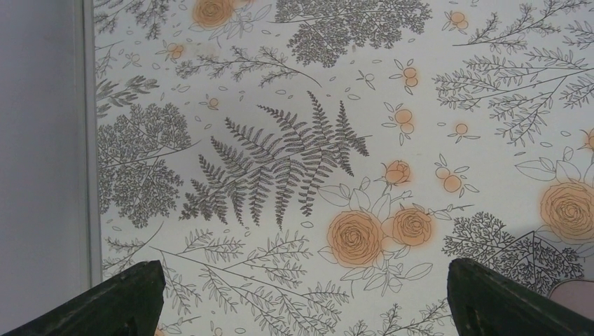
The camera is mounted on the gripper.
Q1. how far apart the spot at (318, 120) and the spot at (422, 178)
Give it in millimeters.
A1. ~90 millimeters

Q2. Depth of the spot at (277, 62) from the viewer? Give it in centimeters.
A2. Depth: 25.8 centimeters.

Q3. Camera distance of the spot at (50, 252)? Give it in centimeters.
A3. I'd estimate 26.9 centimeters.

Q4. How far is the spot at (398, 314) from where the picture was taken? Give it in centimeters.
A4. Looks like 20.5 centimeters.

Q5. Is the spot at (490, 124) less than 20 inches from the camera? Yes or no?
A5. Yes

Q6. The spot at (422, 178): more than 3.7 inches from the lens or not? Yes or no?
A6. Yes

